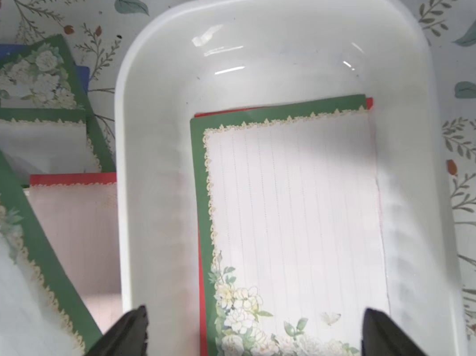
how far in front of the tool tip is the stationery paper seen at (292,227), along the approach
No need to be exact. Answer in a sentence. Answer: The remaining forward travel before the fingers are even with the stationery paper is 101 mm.
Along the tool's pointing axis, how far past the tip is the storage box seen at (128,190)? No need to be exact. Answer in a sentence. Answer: To be level with the storage box, the gripper must still advance 78 mm.
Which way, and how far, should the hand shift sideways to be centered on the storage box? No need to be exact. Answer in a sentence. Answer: In the left-right direction, the storage box is displaced from the claw by 74 mm to the left.
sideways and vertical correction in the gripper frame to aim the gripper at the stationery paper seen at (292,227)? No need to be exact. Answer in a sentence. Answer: To center the stationery paper seen at (292,227) on the tool axis, the gripper moves 22 mm to the right and 44 mm down.
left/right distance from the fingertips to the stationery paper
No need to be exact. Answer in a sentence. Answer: The arm's lateral step to align the jaws with the stationery paper is 22 mm to the right.
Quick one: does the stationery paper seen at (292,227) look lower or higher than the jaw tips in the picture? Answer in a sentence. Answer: In the picture, the stationery paper seen at (292,227) appears higher than the jaw tips.
